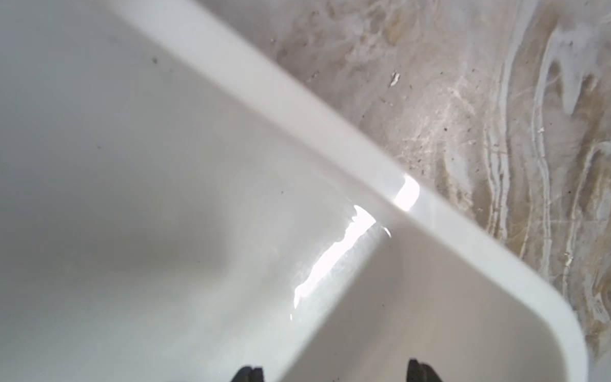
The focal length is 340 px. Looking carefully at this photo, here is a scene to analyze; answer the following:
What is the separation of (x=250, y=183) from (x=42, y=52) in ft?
0.199

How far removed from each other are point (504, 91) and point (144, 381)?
16.2cm

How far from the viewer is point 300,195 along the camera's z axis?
0.118m

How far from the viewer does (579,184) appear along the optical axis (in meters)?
0.135

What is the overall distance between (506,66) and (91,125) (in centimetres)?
13.1

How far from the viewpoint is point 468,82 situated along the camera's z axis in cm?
11.4

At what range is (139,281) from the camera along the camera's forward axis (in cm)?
11.8

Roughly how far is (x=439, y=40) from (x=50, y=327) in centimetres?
15.1

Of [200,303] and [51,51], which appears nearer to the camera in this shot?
[51,51]

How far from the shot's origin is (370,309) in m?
0.138

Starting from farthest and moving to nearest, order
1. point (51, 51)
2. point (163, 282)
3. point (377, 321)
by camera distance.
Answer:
point (377, 321) > point (163, 282) > point (51, 51)

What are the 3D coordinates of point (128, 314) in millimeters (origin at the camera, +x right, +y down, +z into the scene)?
(-58, 38, 121)

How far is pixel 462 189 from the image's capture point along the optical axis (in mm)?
127

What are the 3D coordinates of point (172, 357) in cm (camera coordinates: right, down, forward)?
(-4.7, 5.6, 13.0)

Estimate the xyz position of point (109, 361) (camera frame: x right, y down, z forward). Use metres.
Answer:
(-0.067, 0.055, 0.127)

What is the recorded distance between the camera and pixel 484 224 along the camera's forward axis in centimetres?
13.4

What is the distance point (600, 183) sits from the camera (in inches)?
5.37

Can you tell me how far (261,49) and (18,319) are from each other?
108 millimetres

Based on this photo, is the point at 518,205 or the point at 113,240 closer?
the point at 113,240

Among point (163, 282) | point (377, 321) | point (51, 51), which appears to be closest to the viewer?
point (51, 51)

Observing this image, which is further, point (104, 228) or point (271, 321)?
point (271, 321)

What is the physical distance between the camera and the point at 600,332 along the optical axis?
0.555 ft

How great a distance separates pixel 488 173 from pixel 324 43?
77 mm
